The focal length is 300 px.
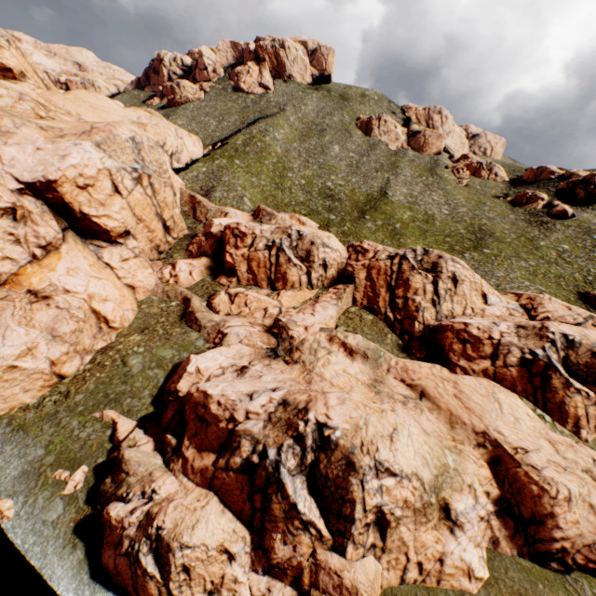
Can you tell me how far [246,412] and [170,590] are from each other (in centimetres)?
945

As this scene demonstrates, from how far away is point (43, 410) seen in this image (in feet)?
80.7

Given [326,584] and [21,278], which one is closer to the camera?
[326,584]

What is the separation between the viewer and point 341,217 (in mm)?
56312

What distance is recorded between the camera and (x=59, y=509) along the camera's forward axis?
1933cm

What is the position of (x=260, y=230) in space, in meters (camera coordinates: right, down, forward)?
(-5.19, -9.28, 40.97)

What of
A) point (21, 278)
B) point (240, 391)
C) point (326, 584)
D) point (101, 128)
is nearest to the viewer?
point (326, 584)

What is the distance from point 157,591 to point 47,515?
946 centimetres

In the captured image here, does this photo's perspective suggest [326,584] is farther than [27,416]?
No

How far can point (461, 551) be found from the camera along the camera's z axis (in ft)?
58.9

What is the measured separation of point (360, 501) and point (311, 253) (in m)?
28.8

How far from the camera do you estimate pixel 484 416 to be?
24031 millimetres

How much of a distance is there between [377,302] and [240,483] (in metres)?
25.3

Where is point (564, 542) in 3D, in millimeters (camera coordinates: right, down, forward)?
(15976, 14637, 17844)

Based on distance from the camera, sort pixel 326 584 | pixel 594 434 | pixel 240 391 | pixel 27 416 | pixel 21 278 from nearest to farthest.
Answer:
1. pixel 326 584
2. pixel 240 391
3. pixel 27 416
4. pixel 594 434
5. pixel 21 278

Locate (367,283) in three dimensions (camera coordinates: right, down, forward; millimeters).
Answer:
(8883, -1848, 38156)

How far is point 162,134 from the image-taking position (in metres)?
53.3

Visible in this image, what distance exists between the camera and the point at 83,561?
57.4 ft

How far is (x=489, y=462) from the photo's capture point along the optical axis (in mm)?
21391

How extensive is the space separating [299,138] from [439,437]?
7517cm

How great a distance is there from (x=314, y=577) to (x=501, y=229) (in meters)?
61.5

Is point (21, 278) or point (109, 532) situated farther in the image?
point (21, 278)

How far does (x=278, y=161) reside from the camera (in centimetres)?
6756
